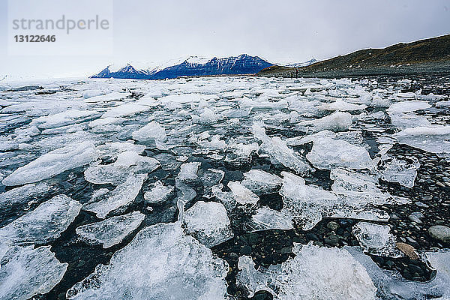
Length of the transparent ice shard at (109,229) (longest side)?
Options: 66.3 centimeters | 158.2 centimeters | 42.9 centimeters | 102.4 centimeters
42.9 centimeters
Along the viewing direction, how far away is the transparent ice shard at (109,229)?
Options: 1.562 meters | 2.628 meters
1.562 meters
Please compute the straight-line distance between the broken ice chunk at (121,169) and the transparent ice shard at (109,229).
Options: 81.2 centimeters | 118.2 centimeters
81.2 centimeters
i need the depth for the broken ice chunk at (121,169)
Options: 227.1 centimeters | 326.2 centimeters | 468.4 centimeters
227.1 centimeters
